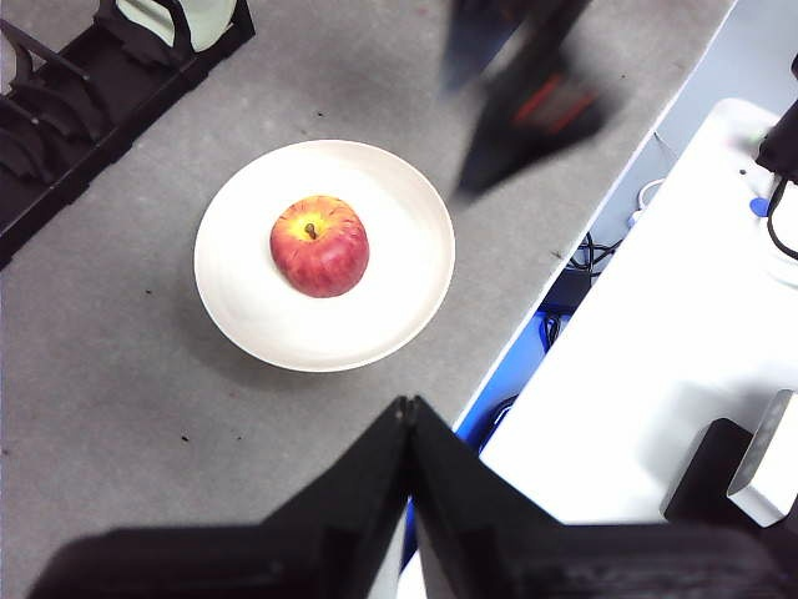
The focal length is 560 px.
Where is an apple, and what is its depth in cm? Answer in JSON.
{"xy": [317, 242], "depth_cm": 39.4}
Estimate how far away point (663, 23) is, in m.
0.560
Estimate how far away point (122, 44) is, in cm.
52.3
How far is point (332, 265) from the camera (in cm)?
39.6
